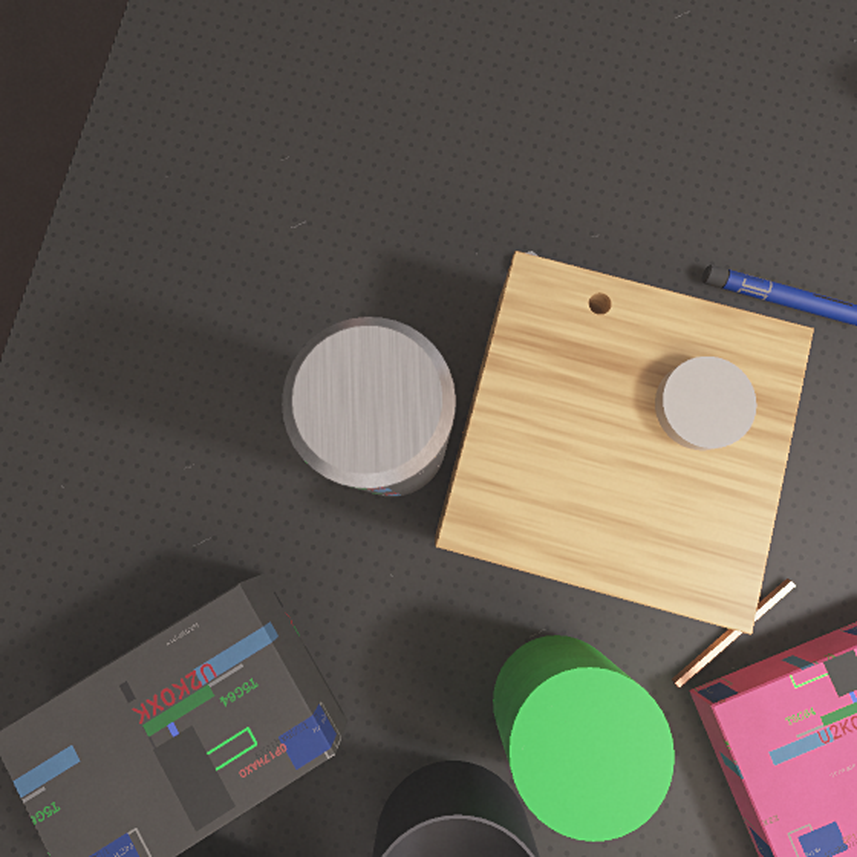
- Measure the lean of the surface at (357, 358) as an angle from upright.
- around 90°
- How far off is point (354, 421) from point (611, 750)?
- around 16.5 cm
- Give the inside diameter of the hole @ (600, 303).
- around 1.0 cm
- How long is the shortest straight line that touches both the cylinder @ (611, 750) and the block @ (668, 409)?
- around 2.8 cm
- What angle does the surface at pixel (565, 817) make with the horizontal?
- around 0°
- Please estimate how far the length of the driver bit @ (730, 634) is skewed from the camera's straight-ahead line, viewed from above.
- around 52°
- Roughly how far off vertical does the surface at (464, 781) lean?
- around 0°
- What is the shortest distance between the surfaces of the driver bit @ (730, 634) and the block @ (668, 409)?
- around 1.8 cm
